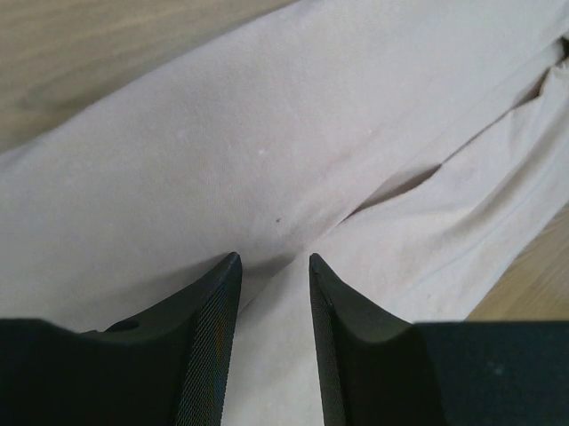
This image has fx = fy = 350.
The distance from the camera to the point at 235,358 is 166 millimetres.
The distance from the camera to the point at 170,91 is 127 millimetres.
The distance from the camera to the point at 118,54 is 119 millimetres.
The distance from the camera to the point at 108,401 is 48 millimetres.
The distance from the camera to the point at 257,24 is 140 millimetres.
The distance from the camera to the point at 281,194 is 158 millimetres.
